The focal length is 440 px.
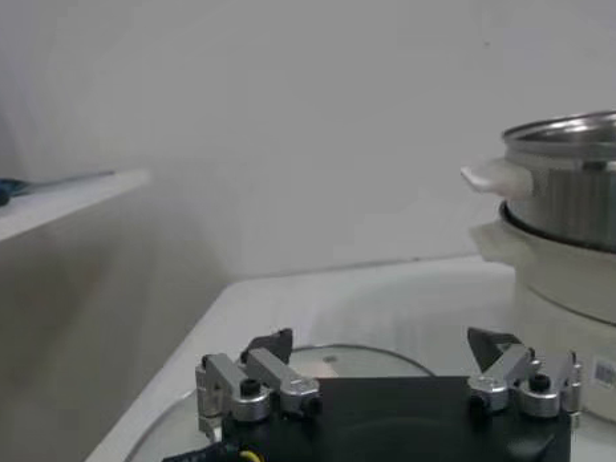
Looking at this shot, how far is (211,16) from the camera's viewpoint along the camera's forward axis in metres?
0.657

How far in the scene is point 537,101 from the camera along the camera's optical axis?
61.8 cm

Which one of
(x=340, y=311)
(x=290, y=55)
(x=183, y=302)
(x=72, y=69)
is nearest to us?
(x=340, y=311)

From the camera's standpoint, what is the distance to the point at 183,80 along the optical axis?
0.690 meters

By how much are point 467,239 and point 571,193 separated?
42.1 cm

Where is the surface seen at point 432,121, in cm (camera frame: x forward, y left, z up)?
(64.9, -19.0, 16.7)

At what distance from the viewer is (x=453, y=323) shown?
504 millimetres

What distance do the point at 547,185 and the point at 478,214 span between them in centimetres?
39.2

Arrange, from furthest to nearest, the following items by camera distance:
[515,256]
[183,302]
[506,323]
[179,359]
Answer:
1. [183,302]
2. [179,359]
3. [506,323]
4. [515,256]

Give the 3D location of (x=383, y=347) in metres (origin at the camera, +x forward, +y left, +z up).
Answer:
(0.481, -0.085, -0.130)

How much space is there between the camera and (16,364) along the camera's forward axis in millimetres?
883

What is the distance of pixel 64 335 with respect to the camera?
85.1 centimetres

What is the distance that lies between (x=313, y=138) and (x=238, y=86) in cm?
13.7

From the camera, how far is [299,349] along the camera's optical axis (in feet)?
1.609

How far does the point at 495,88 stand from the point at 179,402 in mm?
584

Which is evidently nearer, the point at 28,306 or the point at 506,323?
the point at 506,323

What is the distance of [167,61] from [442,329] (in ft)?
1.821

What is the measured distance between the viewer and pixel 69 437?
91.9cm

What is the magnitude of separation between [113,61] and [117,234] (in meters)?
0.276

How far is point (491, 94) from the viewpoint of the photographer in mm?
624

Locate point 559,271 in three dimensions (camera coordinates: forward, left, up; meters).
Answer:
(0.305, -0.188, -0.030)

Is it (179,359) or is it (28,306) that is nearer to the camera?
(179,359)
